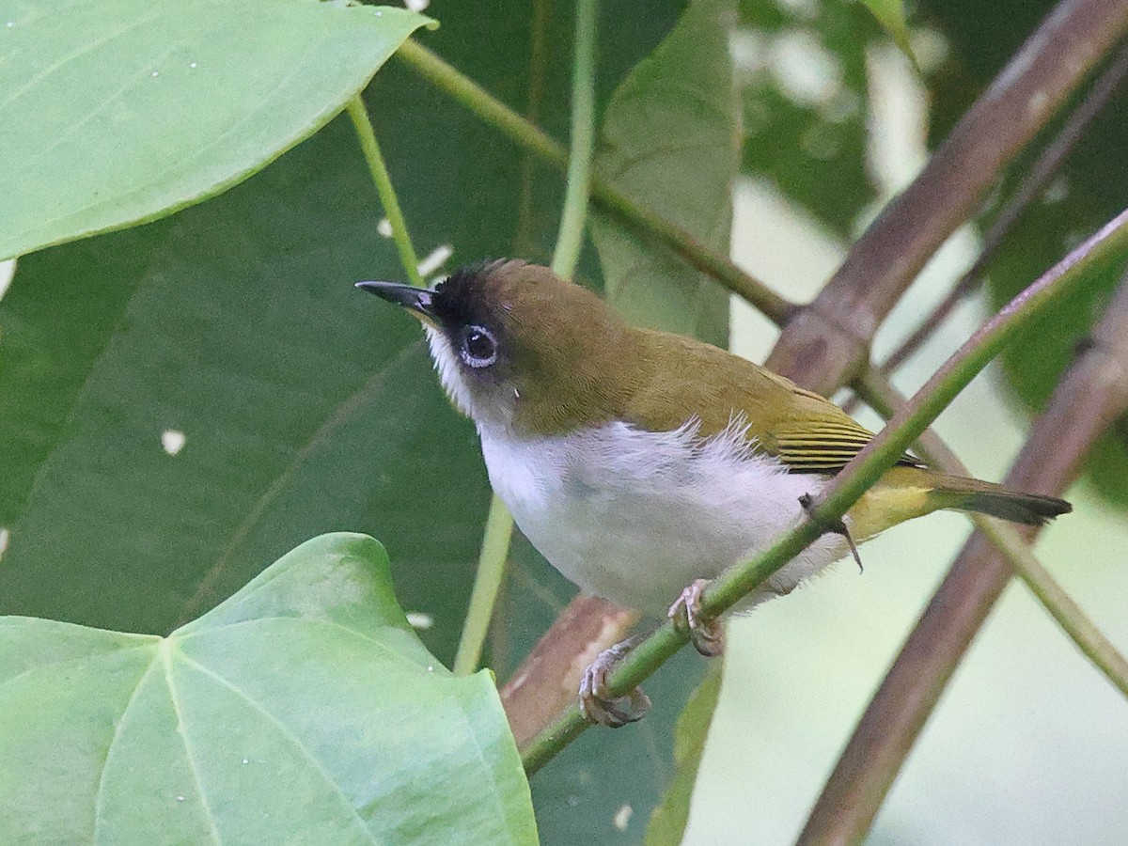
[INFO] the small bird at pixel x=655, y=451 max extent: 112 mm.
